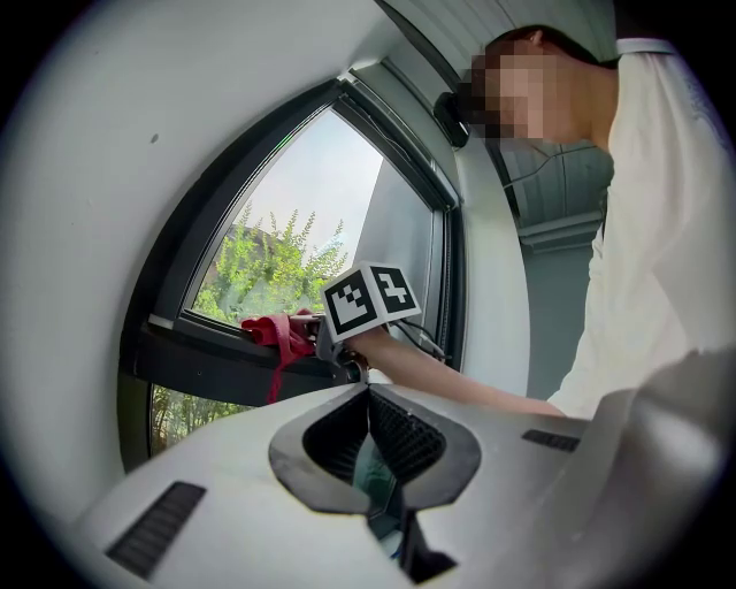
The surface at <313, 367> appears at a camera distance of 262 millimetres.
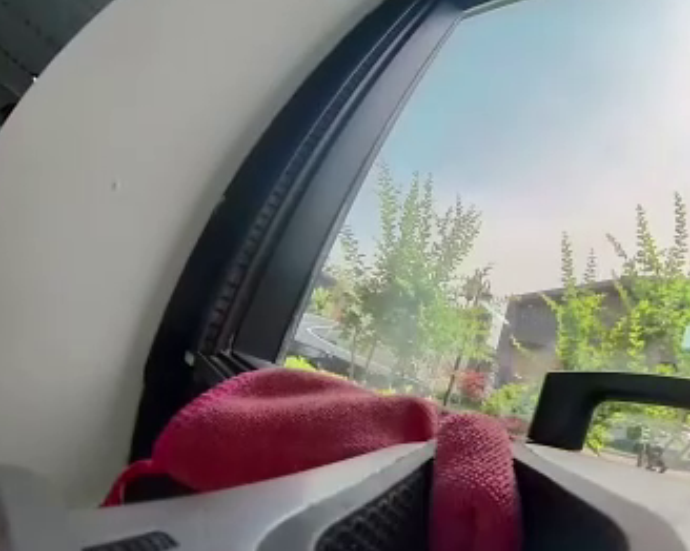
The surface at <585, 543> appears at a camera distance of 42 millimetres.
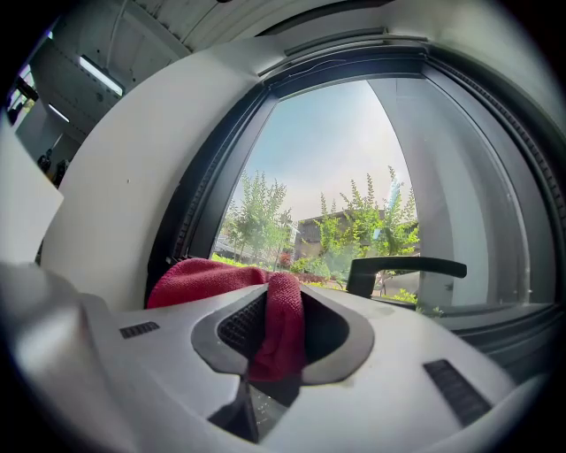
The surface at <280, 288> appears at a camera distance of 87 millimetres.
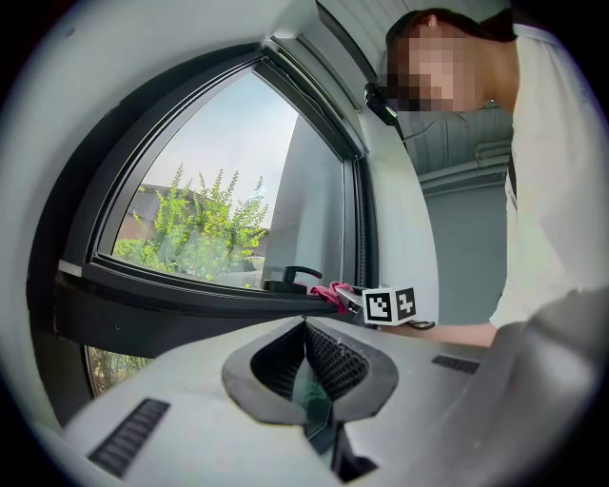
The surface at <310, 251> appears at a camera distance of 538 millimetres.
